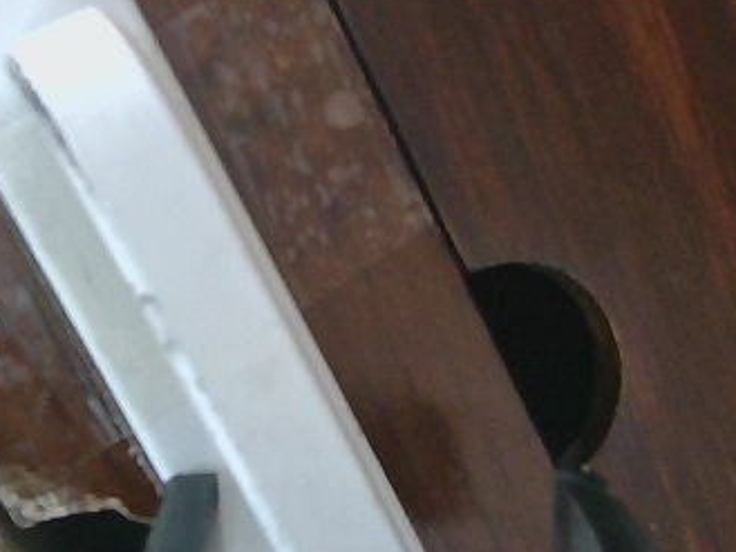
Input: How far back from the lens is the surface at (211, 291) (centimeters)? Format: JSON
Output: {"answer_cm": 12.0}
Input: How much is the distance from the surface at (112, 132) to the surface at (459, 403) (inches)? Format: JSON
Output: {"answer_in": 3.1}
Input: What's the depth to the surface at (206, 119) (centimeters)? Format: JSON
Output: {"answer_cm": 15.6}
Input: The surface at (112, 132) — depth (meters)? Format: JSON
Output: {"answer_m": 0.118}
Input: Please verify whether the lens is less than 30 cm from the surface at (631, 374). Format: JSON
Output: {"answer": true}
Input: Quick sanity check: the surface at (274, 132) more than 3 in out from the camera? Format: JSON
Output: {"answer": true}
